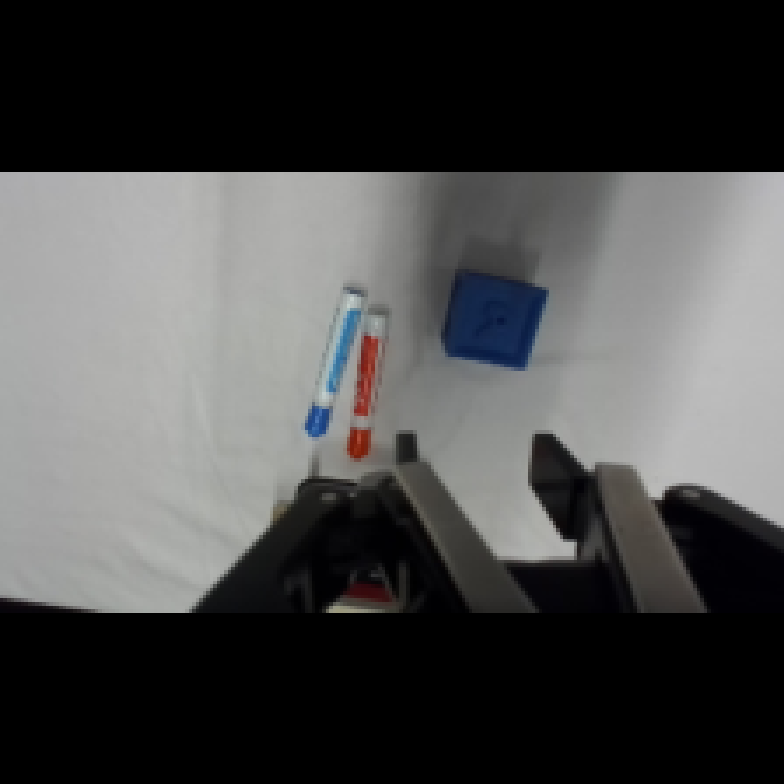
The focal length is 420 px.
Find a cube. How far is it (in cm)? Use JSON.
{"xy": [495, 316], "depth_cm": 26.8}
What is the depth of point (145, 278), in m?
0.325
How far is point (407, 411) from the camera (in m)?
0.345
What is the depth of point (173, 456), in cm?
37.1
